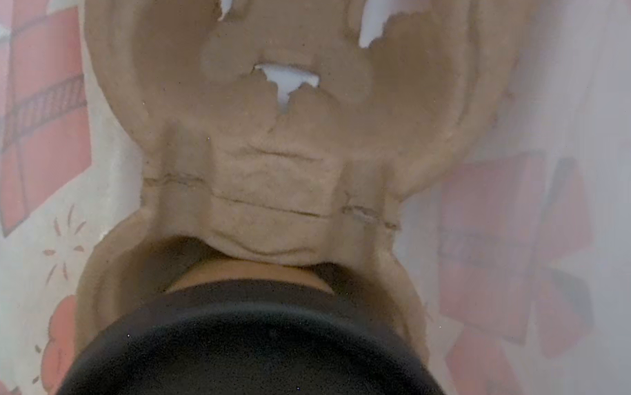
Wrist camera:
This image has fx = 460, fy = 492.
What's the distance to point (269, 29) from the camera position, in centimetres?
~13.3 cm
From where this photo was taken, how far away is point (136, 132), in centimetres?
~11.6 cm
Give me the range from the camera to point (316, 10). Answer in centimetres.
~13.4 cm
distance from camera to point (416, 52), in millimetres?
~129 mm
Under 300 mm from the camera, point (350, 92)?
yes
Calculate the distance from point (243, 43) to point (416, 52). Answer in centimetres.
~4.7 cm
